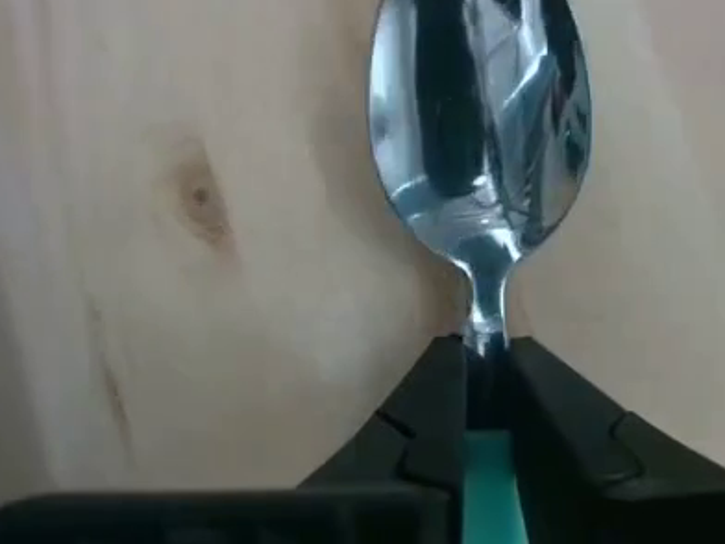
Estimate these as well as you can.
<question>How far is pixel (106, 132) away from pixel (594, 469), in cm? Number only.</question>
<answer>11.0</answer>
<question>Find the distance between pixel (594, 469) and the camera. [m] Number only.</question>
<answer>0.063</answer>
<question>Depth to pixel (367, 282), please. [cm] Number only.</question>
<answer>11.6</answer>
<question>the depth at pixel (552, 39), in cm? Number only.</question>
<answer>9.6</answer>
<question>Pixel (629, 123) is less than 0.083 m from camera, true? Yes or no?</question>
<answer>no</answer>
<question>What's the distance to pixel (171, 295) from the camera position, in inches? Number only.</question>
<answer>4.8</answer>
